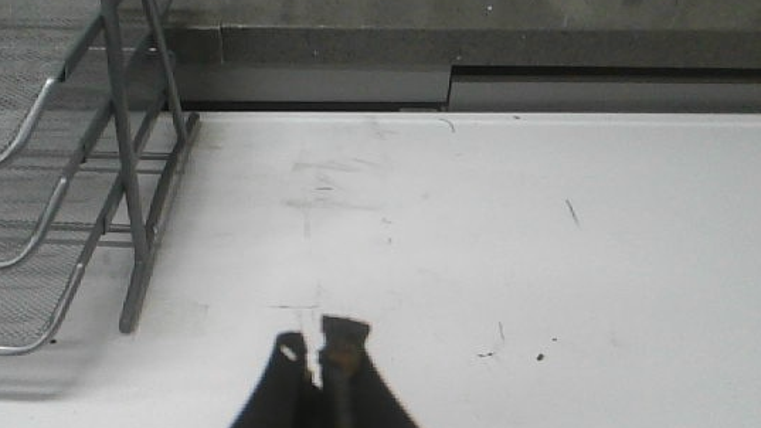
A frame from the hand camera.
### Is the separation between the rack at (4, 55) and the tool tip below 90 cm? Yes or no?
yes

